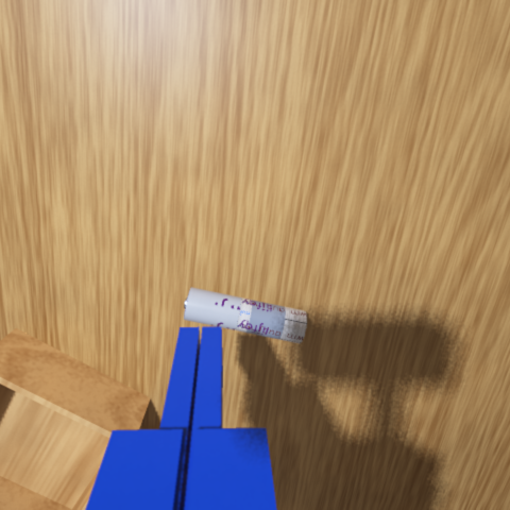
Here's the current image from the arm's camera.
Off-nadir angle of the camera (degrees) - 18 deg
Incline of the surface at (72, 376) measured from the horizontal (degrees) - 90 deg
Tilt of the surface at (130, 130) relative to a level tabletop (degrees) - 0 deg
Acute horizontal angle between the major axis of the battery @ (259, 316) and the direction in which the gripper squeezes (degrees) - 13 deg
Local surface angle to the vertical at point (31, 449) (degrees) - 90 deg
